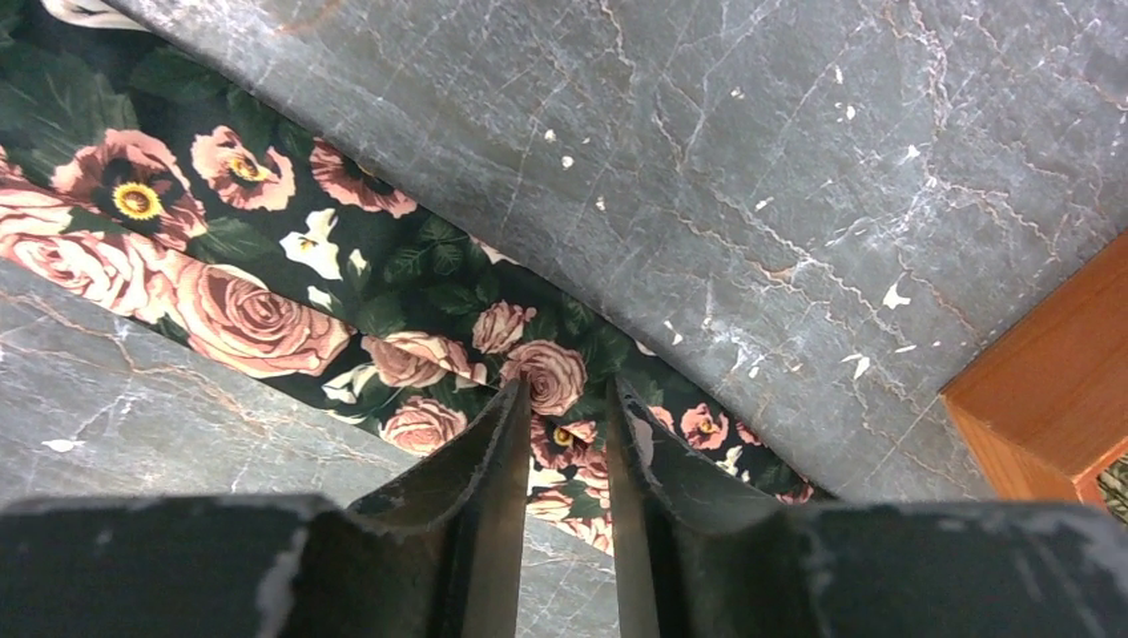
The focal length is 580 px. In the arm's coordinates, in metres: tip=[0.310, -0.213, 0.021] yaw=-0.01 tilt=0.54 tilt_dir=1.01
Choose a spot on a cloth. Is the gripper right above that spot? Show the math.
Cloth: pixel (185, 212)
Spot straight below the gripper: (558, 381)
Gap right in the image ≈ -0.077 m
Gap up in the image ≈ 0.052 m
Image right, in the arm's axes = (cos(yaw), sin(yaw)) = (cos(-0.01), sin(-0.01)) = (1.000, -0.010)
Image up, in the arm's axes = (-sin(yaw), cos(yaw)) = (0.010, 1.000)
Move = gap right * image right + gap up * image up = -0.077 * (1.000, -0.010) + 0.052 * (0.010, 1.000) = (-0.076, 0.053) m
Goal = tip + move = (0.310, -0.213) + (-0.076, 0.053) = (0.234, -0.160) m
Distance to move = sqrt((-0.076)^2 + 0.053^2) = 0.093 m
Lined up (within 0.02 m)? 0.093 >= 0.02, so no
